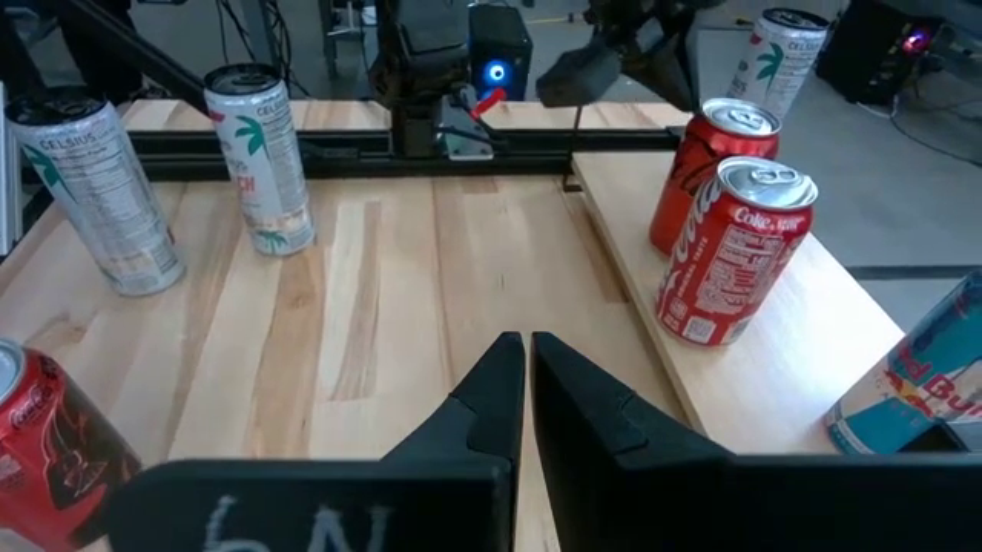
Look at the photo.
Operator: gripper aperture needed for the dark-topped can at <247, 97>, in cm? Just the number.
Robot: 5.4
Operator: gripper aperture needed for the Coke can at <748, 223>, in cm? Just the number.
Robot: 6.0
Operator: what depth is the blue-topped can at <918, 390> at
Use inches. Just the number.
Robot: 9.9
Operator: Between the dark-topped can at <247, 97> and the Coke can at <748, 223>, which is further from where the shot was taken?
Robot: dark-topped can
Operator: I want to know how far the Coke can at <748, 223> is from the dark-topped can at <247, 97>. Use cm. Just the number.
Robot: 33.9
